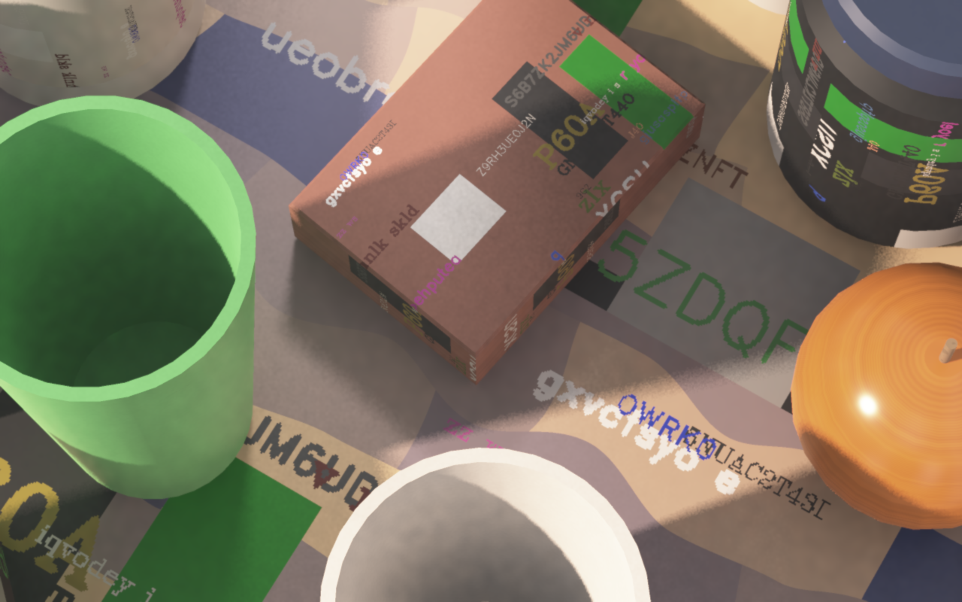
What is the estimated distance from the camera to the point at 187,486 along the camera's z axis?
65.0 centimetres

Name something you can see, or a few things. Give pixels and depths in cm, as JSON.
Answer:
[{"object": "cup", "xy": [127, 291], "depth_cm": 64.9}]

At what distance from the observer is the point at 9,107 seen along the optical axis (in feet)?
2.26

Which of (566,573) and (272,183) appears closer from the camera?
(566,573)

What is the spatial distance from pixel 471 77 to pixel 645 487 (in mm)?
107

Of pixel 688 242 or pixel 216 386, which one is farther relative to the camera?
pixel 688 242

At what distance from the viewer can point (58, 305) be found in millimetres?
634

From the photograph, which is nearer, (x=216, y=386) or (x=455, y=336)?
(x=216, y=386)

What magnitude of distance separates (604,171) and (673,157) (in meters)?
0.02

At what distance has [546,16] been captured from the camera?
2.205 feet

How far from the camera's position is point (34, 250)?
60.8 cm

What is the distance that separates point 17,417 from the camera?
66.3cm

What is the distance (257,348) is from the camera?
66.8cm

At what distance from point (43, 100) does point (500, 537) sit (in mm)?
171

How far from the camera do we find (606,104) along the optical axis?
2.180 ft

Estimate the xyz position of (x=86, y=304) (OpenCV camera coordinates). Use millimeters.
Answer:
(-92, 1, 645)

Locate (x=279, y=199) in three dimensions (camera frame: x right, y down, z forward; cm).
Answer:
(-5.0, -2.5, 68.1)

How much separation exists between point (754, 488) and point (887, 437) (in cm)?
5.6
